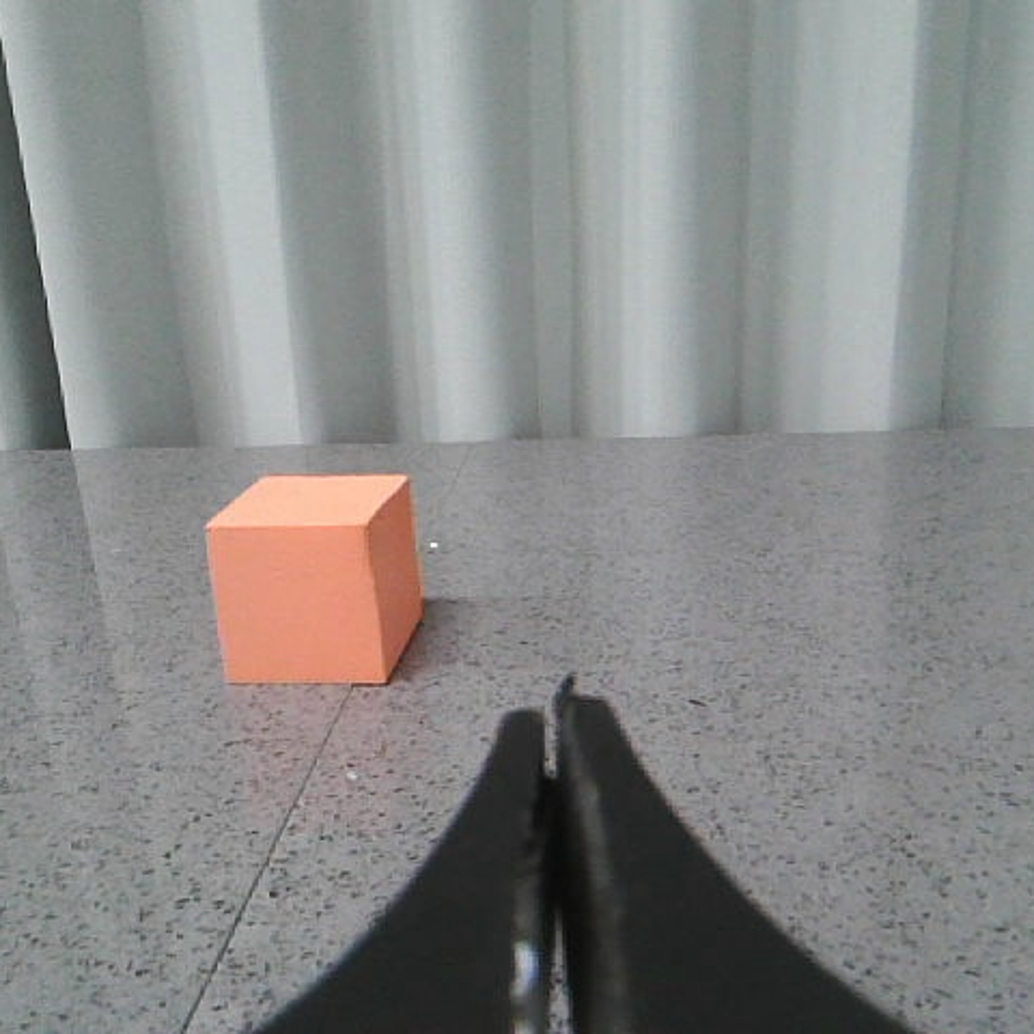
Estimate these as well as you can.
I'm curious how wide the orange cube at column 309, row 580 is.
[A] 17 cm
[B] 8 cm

[B]

